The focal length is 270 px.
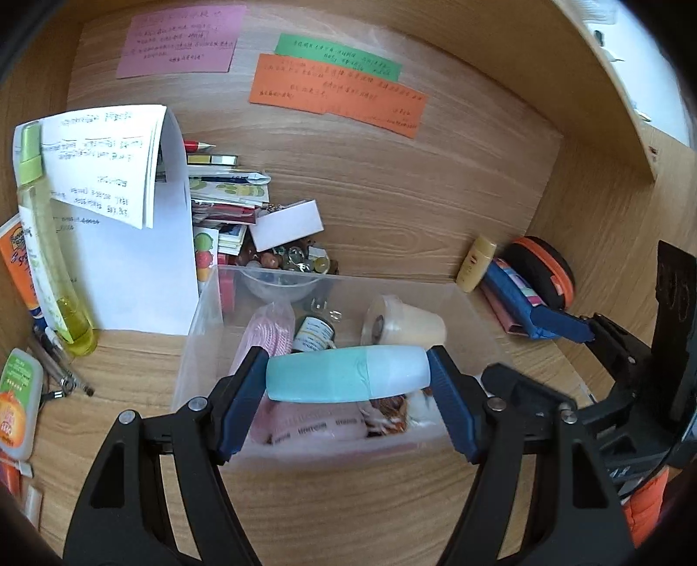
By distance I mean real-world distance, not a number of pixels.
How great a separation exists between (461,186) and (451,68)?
17.8 centimetres

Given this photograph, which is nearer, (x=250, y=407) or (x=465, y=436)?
(x=465, y=436)

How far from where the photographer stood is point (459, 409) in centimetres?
7.3

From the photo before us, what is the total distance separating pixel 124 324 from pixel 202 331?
0.126 meters

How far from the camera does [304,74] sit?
0.720ft

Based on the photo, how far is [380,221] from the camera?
0.360 meters

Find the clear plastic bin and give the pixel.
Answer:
(205, 314)

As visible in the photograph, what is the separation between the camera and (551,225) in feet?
1.269

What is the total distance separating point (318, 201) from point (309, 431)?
0.263 metres

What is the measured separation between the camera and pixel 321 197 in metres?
0.316

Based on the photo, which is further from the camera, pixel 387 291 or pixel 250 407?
pixel 387 291

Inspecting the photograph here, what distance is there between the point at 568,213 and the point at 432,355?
459mm

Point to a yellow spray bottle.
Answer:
(48, 257)

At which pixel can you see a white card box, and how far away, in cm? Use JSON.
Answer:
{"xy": [288, 224], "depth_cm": 25.1}

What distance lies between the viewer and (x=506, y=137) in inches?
12.49

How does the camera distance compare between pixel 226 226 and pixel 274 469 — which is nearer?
pixel 274 469

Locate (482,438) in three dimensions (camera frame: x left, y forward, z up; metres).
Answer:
(-0.039, 0.060, -0.045)

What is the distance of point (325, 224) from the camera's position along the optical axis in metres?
0.339

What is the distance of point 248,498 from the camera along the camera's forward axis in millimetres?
128

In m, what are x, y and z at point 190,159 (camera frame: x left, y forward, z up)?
(0.148, 0.201, 0.114)

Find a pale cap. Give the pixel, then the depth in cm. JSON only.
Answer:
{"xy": [400, 370], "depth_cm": 10.4}
